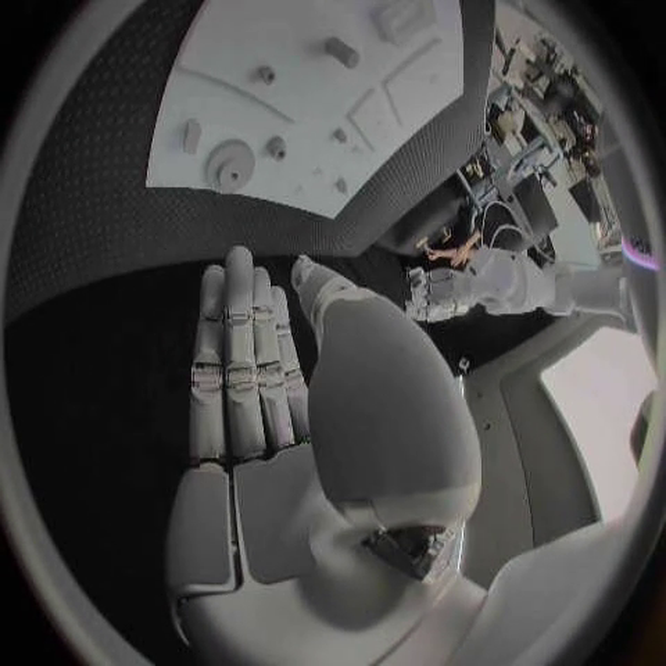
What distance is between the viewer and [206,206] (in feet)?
0.670

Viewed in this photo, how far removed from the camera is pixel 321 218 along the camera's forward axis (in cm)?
41.4

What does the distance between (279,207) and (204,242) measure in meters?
0.140

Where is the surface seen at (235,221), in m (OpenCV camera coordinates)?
(-0.151, -0.146, 0.265)

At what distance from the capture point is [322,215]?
0.404 meters

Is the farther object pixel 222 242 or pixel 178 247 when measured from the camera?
pixel 222 242

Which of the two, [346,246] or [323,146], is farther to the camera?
[346,246]

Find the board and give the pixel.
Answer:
[299,86]

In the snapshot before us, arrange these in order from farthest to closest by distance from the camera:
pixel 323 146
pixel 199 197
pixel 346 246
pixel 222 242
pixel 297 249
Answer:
1. pixel 346 246
2. pixel 297 249
3. pixel 222 242
4. pixel 323 146
5. pixel 199 197

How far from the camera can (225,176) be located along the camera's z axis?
166 millimetres

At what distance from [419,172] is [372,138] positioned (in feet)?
0.943

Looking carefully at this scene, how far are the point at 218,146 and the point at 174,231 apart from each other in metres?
0.118

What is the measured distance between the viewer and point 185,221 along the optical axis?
198mm

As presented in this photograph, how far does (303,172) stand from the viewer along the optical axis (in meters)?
0.257

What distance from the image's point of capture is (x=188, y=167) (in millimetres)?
141

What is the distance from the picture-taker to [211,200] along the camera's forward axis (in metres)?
0.203

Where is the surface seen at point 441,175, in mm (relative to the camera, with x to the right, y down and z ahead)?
(409, -448, 505)

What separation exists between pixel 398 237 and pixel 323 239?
1.162 metres
